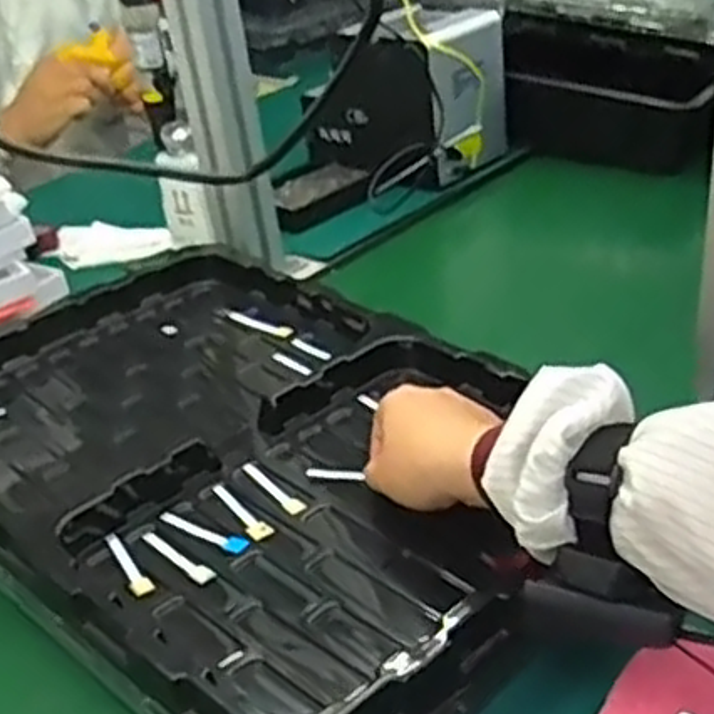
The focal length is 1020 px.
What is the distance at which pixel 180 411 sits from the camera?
0.699m

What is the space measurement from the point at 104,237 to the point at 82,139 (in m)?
0.449

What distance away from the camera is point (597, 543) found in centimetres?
42.9

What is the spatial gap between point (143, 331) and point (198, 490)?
219mm

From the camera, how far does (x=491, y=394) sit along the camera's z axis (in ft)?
2.134

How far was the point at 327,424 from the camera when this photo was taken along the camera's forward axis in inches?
26.02

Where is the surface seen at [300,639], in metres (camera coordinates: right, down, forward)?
(-0.028, 0.141, 0.499)

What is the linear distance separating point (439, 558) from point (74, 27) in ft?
3.424

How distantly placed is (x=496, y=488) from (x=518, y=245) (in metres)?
0.626

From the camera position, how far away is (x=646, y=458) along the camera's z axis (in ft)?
1.308

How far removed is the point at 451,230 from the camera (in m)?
1.055

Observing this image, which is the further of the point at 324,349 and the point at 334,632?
the point at 324,349

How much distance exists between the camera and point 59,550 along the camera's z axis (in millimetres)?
537

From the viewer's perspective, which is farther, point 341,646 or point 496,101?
point 496,101

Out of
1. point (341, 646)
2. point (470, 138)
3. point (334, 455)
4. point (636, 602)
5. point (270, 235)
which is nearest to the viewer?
point (636, 602)

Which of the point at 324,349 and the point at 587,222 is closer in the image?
the point at 324,349

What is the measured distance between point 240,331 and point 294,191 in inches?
12.77

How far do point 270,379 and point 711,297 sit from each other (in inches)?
11.71

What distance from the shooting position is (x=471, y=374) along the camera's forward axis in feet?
2.212

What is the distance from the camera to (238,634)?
20.00 inches

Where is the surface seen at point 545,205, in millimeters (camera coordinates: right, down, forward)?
(190, -150, 1040)

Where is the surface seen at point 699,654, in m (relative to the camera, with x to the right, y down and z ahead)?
(0.151, 0.131, 0.427)

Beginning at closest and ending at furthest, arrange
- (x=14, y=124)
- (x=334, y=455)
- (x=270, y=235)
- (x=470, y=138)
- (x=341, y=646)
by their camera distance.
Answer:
(x=341, y=646) < (x=334, y=455) < (x=270, y=235) < (x=470, y=138) < (x=14, y=124)
